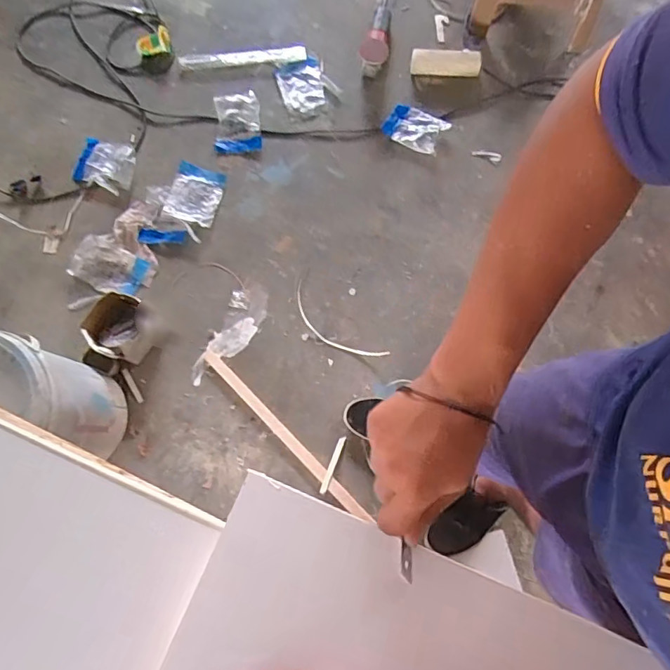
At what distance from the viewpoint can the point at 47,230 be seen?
146.6 centimetres

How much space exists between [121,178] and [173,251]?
297 millimetres

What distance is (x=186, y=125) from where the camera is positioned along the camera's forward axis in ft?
5.086

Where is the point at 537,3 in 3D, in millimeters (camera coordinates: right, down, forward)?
(555, -909, 1405)

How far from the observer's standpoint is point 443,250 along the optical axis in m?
1.406

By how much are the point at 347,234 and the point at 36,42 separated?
4.049 feet

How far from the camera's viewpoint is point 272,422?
1.291m

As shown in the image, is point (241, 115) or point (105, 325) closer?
point (105, 325)

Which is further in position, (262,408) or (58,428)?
(262,408)

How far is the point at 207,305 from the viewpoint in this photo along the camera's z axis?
1380mm

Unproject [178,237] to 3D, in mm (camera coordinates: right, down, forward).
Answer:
(-437, -272, 1434)

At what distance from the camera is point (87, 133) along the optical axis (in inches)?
61.27

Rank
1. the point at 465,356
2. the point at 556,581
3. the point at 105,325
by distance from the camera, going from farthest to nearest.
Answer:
the point at 105,325 → the point at 556,581 → the point at 465,356

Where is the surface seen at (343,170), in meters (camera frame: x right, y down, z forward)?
(0.023, -0.471, 1.466)

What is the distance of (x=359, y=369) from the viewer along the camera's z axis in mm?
1313

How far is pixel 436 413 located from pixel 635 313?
4.021 feet

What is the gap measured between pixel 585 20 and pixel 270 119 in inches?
36.43

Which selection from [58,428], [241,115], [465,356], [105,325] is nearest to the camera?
[465,356]

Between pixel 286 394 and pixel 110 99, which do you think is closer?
pixel 286 394

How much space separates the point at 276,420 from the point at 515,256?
1015 mm

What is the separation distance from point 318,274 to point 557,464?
95.0cm

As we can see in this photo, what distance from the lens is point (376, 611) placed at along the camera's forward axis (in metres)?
0.385

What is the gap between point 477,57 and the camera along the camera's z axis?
59.32 inches
